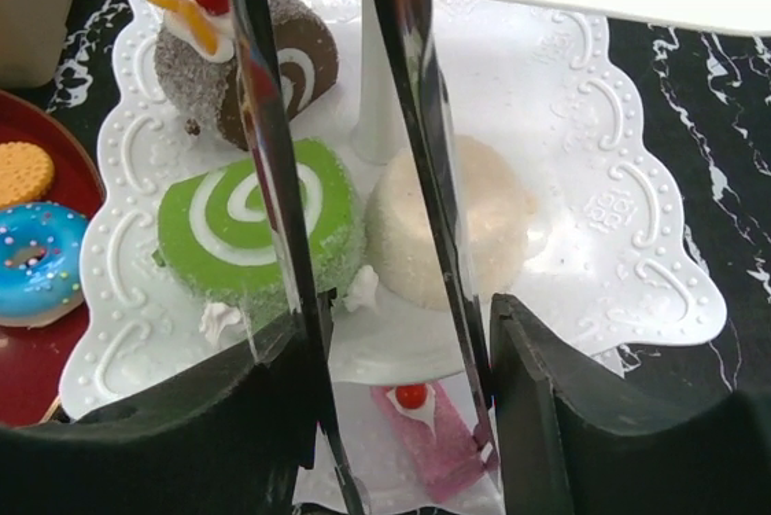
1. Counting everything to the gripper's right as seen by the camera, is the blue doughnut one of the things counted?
No
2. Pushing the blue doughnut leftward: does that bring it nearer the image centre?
No
